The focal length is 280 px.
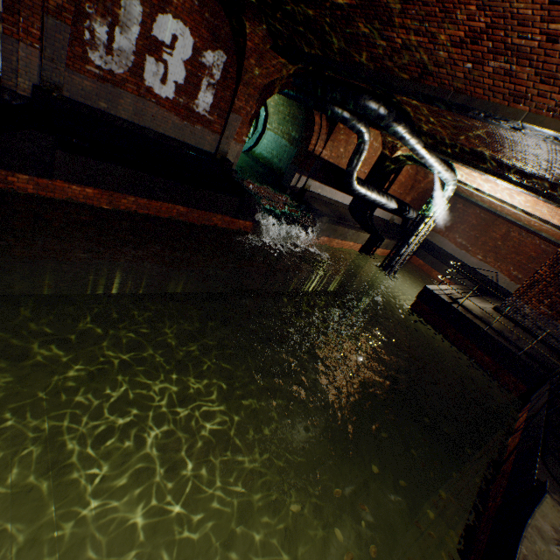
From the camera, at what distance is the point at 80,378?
25.0 feet

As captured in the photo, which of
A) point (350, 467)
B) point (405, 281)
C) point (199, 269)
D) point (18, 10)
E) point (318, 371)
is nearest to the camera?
point (18, 10)

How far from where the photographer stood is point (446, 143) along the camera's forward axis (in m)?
8.96

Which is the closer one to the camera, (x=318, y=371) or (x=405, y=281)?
(x=318, y=371)

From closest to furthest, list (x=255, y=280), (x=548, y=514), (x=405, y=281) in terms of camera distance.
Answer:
(x=548, y=514), (x=255, y=280), (x=405, y=281)

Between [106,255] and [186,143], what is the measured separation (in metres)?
4.72

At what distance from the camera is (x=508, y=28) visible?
130 inches

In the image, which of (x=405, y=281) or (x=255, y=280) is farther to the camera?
(x=405, y=281)

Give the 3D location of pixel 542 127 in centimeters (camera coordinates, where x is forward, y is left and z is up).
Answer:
(407, -381, 222)

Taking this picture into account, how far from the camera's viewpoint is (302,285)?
15.8 metres

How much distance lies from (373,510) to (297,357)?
19.8ft

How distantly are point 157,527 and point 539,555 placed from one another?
6.64 m

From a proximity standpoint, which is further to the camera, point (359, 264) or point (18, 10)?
point (359, 264)

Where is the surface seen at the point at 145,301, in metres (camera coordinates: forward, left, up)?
(10.06, 4.83, -0.77)

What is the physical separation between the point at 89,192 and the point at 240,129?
581 cm

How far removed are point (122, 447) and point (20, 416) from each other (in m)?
2.33

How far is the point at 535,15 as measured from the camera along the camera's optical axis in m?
2.97

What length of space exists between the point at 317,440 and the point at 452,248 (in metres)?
19.6

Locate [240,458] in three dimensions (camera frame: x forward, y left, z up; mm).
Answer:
(7988, 1136, -5080)

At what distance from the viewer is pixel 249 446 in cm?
828

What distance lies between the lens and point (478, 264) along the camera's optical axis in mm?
21109

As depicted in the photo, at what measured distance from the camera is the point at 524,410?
8.71 meters

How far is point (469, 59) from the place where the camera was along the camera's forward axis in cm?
408
